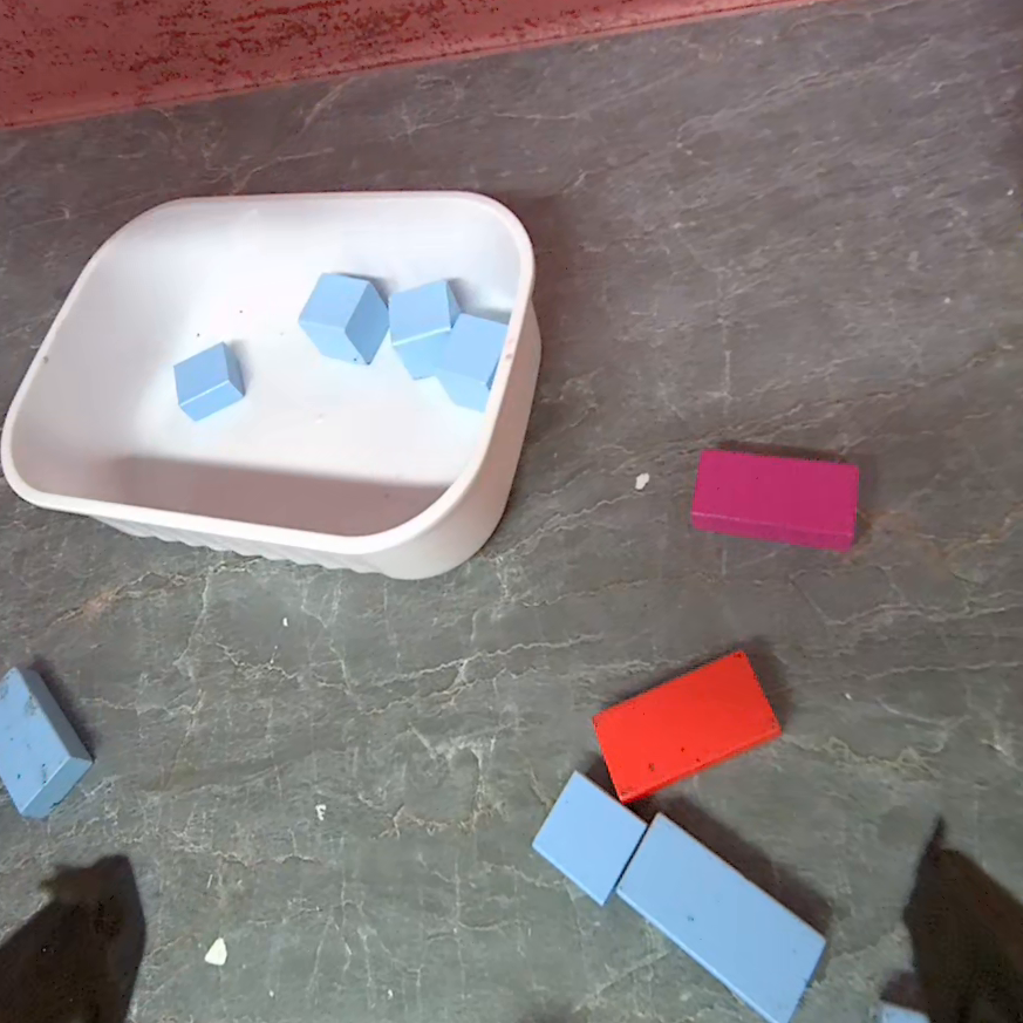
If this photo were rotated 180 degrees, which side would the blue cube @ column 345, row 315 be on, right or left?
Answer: right
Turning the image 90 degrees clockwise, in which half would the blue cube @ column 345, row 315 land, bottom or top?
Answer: top
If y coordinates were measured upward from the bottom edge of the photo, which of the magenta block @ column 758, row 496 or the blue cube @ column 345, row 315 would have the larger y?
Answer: the blue cube
